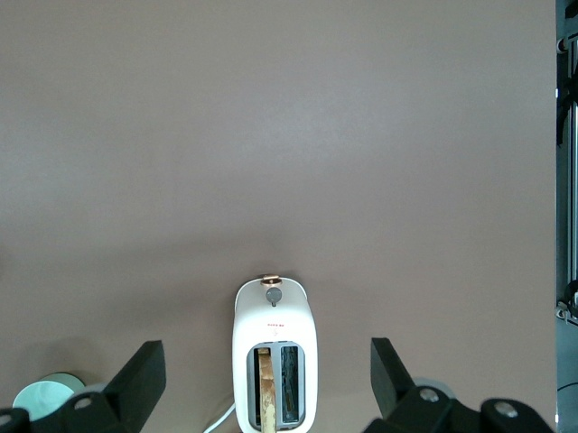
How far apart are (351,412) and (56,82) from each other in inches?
33.40

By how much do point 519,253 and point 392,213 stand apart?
0.928 ft

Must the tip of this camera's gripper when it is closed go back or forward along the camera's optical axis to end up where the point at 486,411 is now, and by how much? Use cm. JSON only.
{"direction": "back", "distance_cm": 6.8}

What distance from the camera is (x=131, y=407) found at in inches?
4.67

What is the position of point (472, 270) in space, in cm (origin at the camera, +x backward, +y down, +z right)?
(-70.3, 10.6, 36.7)

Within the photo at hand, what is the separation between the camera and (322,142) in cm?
64.7

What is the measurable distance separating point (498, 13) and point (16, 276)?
101.0 cm

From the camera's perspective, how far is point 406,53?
2.077ft

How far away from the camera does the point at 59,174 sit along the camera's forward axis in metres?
0.622

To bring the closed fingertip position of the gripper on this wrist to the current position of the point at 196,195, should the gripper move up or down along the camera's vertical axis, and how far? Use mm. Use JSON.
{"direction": "up", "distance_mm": 102}

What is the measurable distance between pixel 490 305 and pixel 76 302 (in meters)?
0.823

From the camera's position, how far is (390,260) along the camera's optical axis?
0.688m

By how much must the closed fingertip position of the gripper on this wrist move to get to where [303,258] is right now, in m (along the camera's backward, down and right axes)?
(-0.512, 0.019, 0.035)

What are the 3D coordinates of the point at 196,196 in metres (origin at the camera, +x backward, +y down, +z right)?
(-0.645, -0.040, -0.175)

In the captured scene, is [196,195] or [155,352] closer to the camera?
[155,352]

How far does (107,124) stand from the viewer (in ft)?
2.021

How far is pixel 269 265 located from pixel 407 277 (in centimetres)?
27.6

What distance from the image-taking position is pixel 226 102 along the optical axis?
0.625 meters

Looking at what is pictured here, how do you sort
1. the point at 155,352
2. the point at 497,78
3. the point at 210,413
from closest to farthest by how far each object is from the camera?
the point at 155,352 < the point at 497,78 < the point at 210,413

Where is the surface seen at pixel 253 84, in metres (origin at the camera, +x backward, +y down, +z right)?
(-0.623, -0.239, -0.068)

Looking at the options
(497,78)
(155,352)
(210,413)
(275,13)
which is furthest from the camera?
(210,413)

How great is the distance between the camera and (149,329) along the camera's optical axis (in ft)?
2.215

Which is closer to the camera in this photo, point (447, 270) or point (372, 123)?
point (372, 123)

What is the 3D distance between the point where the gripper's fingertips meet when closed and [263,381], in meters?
0.396

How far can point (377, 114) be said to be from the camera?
64.6cm

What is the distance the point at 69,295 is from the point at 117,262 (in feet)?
0.372
